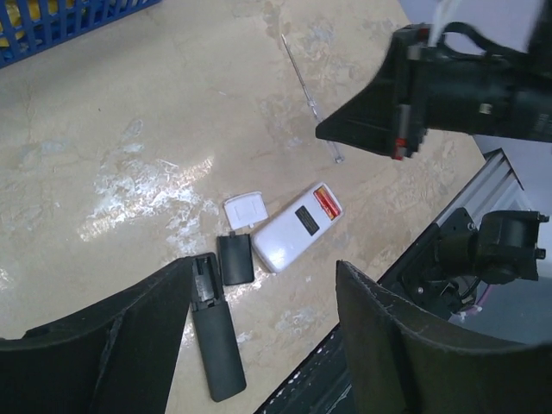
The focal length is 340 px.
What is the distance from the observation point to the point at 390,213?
509mm

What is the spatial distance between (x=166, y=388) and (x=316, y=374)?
330 mm

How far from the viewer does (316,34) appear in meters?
0.504

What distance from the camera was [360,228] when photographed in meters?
0.477

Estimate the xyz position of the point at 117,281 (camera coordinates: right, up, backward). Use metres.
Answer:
(-0.160, -0.070, -0.326)

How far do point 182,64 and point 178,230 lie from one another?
198mm

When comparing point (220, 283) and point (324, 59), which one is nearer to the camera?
point (220, 283)

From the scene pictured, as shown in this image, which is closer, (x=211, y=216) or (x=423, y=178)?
(x=211, y=216)

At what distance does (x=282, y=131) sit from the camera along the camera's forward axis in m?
0.444

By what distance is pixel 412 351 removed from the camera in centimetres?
6.4

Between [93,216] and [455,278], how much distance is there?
497 mm

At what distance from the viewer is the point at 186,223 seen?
0.367 meters

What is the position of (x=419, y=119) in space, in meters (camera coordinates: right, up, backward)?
(0.109, 0.071, -0.263)

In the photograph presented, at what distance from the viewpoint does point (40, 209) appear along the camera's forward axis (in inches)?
12.11

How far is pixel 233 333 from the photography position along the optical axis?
359 millimetres

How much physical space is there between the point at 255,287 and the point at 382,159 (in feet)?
0.928

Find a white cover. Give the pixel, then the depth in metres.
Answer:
(244,210), 0.399 metres

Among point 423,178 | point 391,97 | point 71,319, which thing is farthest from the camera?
point 423,178

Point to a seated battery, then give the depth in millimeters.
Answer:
(325, 203), 440 millimeters

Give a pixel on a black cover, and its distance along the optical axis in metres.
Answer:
(235, 259), 0.379 metres
